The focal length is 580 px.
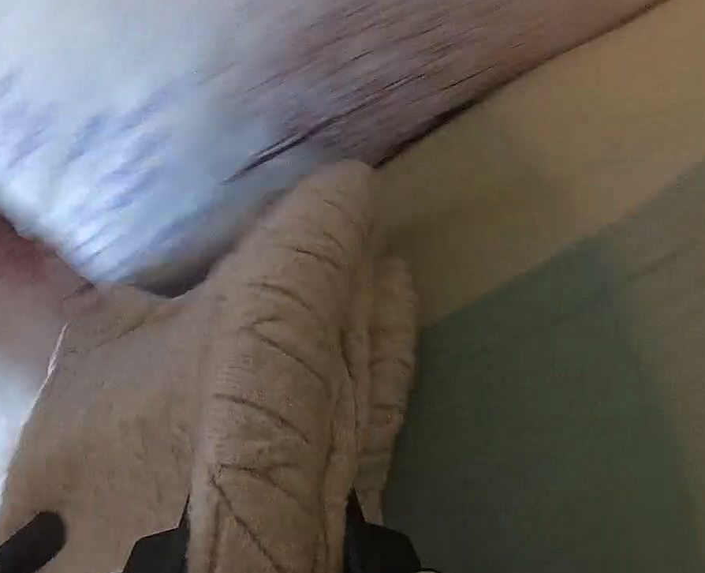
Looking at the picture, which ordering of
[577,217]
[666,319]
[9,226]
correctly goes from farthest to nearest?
[9,226] > [577,217] > [666,319]

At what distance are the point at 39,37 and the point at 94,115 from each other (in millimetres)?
50

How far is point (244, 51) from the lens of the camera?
0.682ft

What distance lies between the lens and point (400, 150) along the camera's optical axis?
10.23 inches

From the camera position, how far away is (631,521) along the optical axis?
10.6 cm

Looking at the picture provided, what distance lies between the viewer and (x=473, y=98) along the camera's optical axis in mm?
238

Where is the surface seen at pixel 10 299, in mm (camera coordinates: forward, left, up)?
(304, 228, 1)

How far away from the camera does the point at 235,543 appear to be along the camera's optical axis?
0.230ft

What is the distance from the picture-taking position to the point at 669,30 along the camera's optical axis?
173mm

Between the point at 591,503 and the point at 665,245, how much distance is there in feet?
0.254

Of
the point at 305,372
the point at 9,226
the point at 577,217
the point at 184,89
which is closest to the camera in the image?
the point at 305,372

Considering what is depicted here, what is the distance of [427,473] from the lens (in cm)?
15.4

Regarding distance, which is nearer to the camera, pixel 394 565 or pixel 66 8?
pixel 394 565

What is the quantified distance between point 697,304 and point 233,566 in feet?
0.425

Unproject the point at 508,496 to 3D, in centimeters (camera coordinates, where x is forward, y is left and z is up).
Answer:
(13.3, -4.4, -5.5)

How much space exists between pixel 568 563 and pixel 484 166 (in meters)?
0.152

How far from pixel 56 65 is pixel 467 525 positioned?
0.244 metres

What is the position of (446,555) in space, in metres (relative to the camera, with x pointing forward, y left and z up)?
(0.134, -0.028, -0.074)

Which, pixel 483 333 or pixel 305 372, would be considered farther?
pixel 483 333

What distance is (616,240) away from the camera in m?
0.151

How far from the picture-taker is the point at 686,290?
0.126m

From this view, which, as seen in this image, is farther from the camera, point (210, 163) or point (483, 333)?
point (210, 163)
